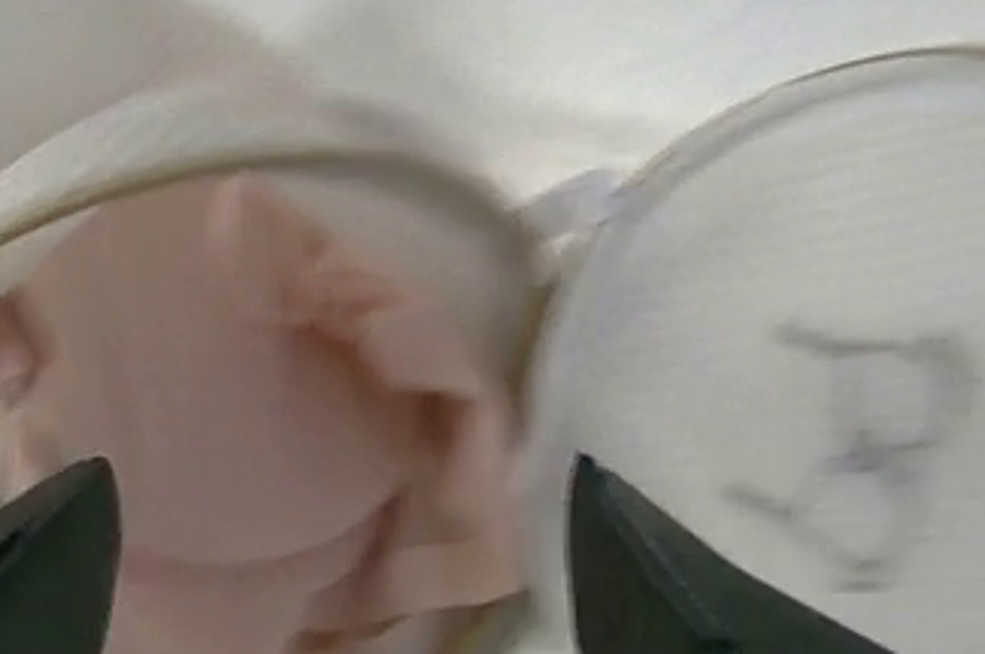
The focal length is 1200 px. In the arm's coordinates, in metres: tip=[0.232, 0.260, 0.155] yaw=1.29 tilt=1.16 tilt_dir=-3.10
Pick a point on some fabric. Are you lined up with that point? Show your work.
Fabric: at (289, 410)
Spot straight below the gripper: (758, 521)
Error right in the picture ≈ -0.079 m
Error up in the picture ≈ 0.025 m
Picture right, in the arm's axes = (cos(yaw), sin(yaw)) = (cos(1.29), sin(1.29)) = (0.277, 0.961)
Picture up, in the arm's axes = (-sin(yaw), cos(yaw)) = (-0.961, 0.277)
Move = error right × picture right + error up × picture up = -0.079 × (0.277, 0.961) + 0.025 × (-0.961, 0.277) = (-0.046, -0.069) m
Goal = tip + move = (0.232, 0.260) + (-0.046, -0.069) = (0.186, 0.191) m
Length of the move = √((-0.046)² + (-0.069)²) = 0.083 m
Lined up (within 0.02 m)? 0.083 ≥ 0.02, so no
